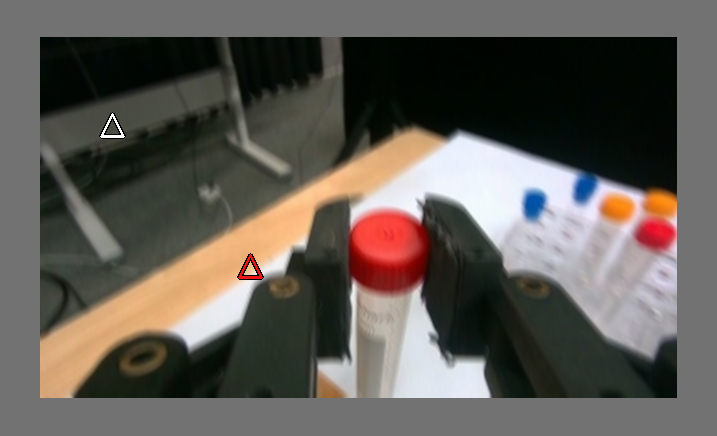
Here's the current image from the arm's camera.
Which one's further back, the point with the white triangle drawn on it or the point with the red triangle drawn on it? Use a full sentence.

Of the point with the white triangle drawn on it and the point with the red triangle drawn on it, the one farther from the camera is the point with the white triangle drawn on it.

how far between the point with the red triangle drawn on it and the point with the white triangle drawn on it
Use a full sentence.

The point with the white triangle drawn on it lies at a distance from the point with the red triangle drawn on it of about 1.32 m.

